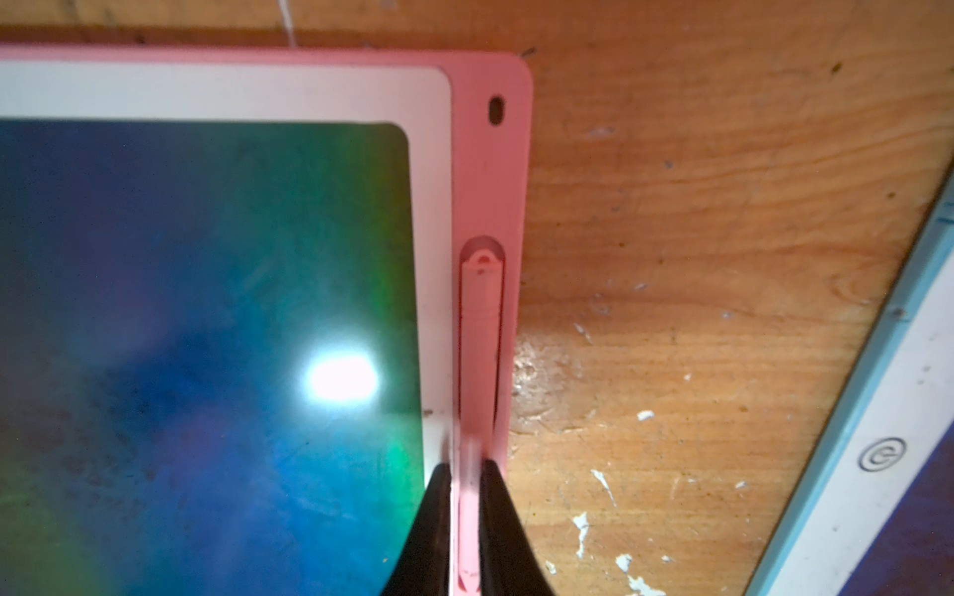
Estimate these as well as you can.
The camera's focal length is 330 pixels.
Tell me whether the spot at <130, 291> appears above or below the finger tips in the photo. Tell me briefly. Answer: The spot at <130, 291> appears above the finger tips in the photo.
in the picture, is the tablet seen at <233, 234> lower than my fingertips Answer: No.
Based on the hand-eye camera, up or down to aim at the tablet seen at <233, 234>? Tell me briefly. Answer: Up.
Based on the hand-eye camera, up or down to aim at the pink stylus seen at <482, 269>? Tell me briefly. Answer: Up.
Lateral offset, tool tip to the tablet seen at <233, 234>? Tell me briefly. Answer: 5.3cm to the left or so.
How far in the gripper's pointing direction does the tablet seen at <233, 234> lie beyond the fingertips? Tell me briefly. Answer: Close to 0.9cm.
